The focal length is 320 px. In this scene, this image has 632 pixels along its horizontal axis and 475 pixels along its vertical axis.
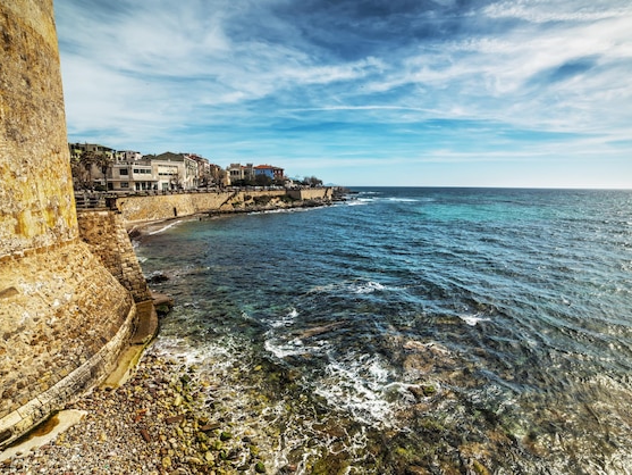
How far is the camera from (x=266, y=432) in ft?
29.0

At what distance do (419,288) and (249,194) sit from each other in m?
64.0

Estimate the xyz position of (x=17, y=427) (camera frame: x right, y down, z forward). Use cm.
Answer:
(-716, 457, 792)

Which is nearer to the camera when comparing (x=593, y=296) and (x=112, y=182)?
(x=593, y=296)

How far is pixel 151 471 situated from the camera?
285 inches

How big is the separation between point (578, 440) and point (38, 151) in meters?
17.4

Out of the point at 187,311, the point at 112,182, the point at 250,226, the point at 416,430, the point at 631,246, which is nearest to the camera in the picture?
the point at 416,430

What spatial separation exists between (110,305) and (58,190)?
15.0 ft

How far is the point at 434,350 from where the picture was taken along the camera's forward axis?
1301 cm

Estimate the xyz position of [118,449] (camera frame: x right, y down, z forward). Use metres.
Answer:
(-4.66, 5.01, 7.74)

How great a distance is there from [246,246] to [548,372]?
29.0 metres

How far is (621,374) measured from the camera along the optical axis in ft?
37.3

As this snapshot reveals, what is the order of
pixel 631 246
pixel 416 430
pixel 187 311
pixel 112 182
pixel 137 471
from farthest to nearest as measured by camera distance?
pixel 112 182 → pixel 631 246 → pixel 187 311 → pixel 416 430 → pixel 137 471

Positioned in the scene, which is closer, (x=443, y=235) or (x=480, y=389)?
(x=480, y=389)

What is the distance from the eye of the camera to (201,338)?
1423 centimetres

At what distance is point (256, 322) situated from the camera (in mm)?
16000

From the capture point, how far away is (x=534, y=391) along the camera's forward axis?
10558mm

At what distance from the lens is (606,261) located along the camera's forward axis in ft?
88.3

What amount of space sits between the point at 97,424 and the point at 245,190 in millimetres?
73492

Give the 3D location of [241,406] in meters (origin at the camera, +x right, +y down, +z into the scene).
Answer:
(-2.27, 5.14, 9.88)

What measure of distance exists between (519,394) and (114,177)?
75644 mm

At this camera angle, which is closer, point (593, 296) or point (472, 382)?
point (472, 382)

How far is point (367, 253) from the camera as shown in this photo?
104 ft
